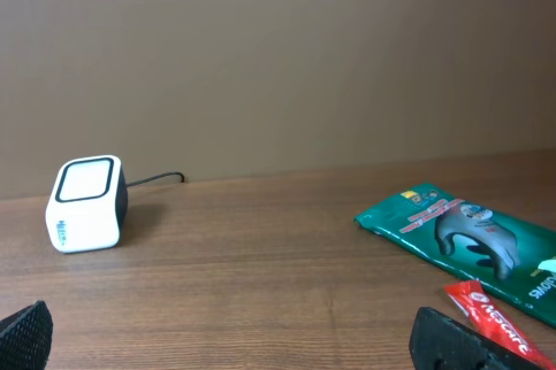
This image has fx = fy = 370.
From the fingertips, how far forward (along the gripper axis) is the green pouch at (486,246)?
25.1 centimeters.

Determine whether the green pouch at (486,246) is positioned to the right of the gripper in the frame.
Yep.

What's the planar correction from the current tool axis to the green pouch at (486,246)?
26.0 centimeters to the right, 14.2 centimeters down.

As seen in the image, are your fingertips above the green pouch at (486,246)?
Nope.

